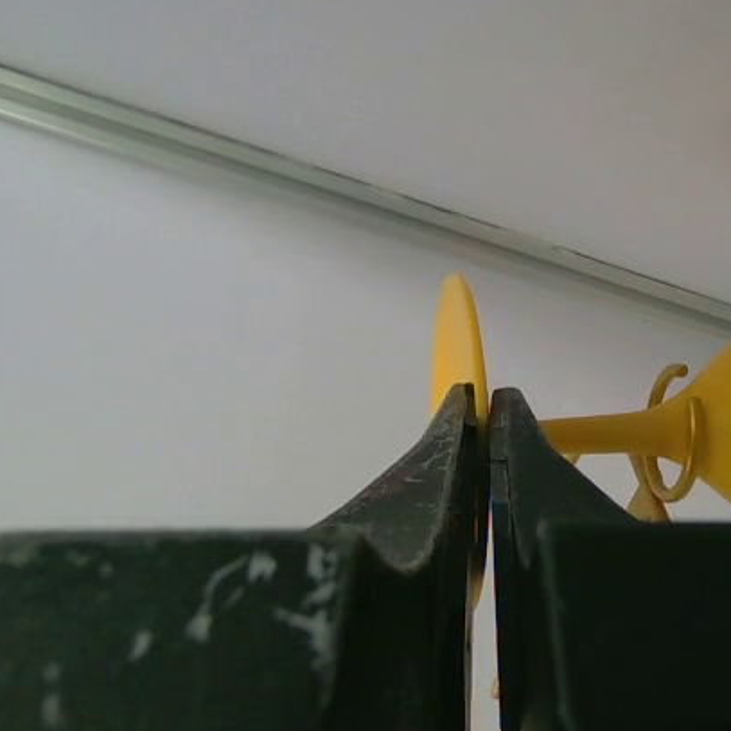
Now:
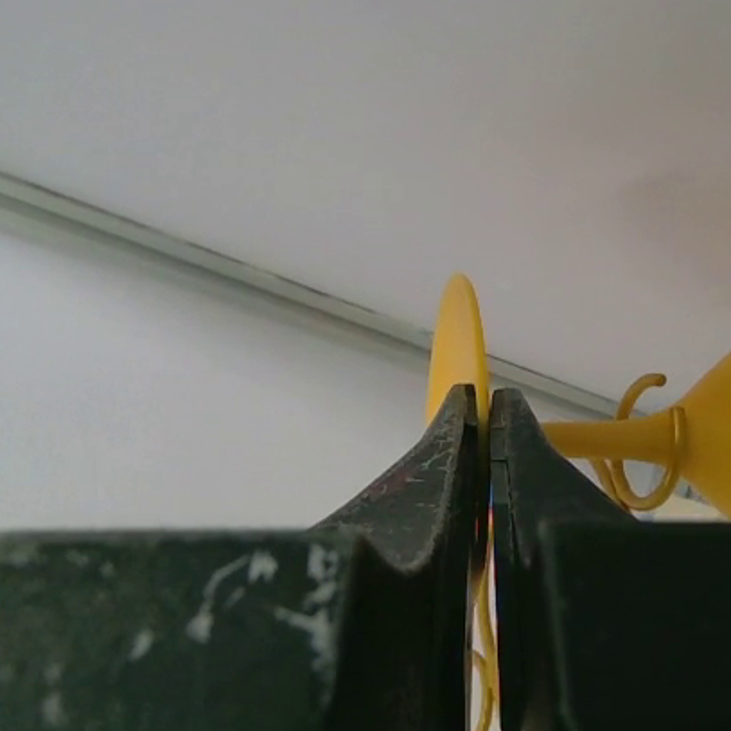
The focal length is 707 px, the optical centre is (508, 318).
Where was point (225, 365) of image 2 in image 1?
[360, 288]
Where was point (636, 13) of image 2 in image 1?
out of view
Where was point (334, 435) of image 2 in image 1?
hidden
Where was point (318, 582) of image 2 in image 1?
on the gripper
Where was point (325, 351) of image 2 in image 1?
[456, 270]
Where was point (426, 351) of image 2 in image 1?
[559, 267]
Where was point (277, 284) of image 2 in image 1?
[403, 205]
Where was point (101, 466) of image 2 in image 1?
[254, 387]
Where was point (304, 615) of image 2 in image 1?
on the gripper
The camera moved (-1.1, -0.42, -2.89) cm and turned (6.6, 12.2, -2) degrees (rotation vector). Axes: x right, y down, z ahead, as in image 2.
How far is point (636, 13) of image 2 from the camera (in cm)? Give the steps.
Match in image 1: out of view, so can't triangulate
Estimated depth ≈ 17.9 cm
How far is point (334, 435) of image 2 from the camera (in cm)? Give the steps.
Match in image 1: hidden, so can't triangulate
Estimated depth ≈ 58.3 cm
